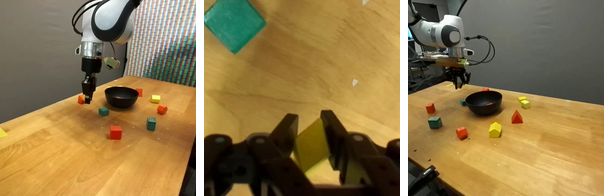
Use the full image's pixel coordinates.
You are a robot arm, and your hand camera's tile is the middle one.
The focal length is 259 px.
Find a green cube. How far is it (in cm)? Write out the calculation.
Pixel: (233, 19)
Edges: (216, 1), (252, 38)
Apparent span = √((252 − 216)² + (38 − 1)²) = 52 px
Actual span ≈ 3.4 cm
Distance = focal length × actual span / apparent span = 259 × 3.4 / 52 = 16.9 cm
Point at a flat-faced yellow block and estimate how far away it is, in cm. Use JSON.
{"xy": [313, 149], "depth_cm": 15.2}
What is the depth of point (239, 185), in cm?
11.8
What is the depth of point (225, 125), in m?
0.237
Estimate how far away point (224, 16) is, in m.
0.176
